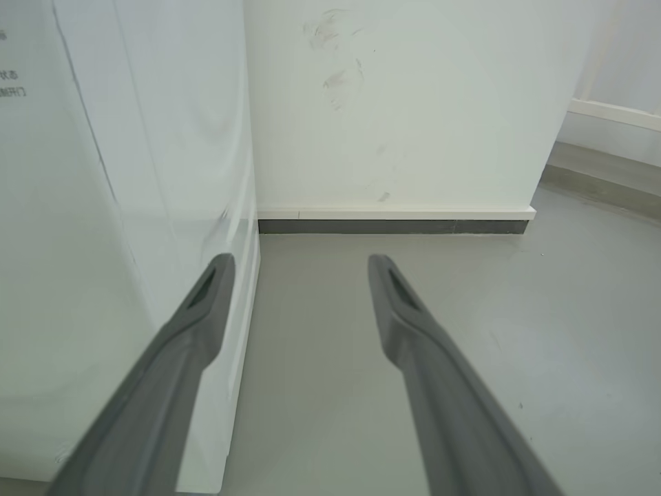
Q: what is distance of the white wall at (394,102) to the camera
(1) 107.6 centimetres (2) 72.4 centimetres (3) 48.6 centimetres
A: (2)
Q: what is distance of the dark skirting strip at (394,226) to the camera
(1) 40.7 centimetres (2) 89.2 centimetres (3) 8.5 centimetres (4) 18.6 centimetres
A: (2)
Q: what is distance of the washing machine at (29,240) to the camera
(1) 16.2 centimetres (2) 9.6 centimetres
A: (1)
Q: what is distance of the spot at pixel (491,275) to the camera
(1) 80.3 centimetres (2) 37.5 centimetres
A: (1)
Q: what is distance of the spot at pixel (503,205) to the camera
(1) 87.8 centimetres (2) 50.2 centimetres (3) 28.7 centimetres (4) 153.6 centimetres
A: (1)
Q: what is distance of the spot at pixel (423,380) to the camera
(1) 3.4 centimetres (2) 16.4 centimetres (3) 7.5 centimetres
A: (3)
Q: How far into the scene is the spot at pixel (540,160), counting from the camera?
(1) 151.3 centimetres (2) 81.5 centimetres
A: (2)
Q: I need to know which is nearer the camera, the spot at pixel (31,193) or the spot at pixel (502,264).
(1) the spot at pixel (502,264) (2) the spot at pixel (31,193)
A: (2)
